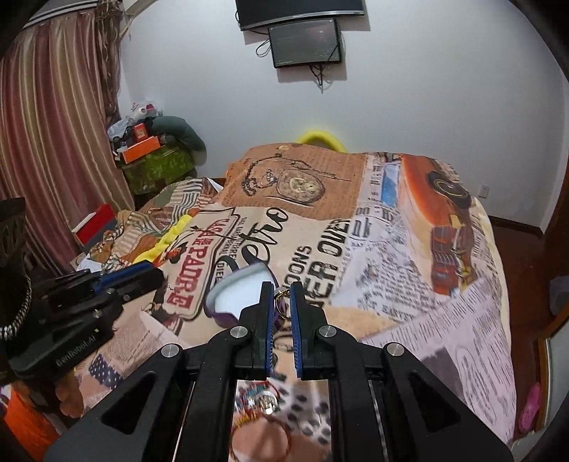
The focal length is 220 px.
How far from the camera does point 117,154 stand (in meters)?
1.302

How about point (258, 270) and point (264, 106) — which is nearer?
point (258, 270)

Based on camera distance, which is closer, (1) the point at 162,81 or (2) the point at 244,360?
(2) the point at 244,360

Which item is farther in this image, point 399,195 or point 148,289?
point 399,195

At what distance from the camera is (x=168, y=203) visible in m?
1.015

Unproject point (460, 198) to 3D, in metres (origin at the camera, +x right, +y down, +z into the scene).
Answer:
(0.490, -0.099, 0.432)

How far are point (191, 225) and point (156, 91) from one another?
169.3cm

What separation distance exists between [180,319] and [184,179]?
5.245 ft

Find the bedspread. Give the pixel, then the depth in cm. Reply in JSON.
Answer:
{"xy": [391, 248], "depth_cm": 33.6}

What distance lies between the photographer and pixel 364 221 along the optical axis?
0.396 m

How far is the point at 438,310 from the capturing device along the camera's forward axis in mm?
228

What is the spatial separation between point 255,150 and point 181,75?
4.109 ft

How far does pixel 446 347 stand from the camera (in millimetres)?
183

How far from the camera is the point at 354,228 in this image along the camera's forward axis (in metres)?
0.383

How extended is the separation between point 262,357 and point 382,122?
1.375 metres

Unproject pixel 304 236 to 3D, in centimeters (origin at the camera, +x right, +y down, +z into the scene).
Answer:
(4.7, 0.2, 37.9)

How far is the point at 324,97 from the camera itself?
1.101m

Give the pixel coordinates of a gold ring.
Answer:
(279,300)

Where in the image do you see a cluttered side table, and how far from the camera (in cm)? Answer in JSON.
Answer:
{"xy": [153, 156], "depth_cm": 130.3}

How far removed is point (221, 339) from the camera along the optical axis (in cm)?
7.5
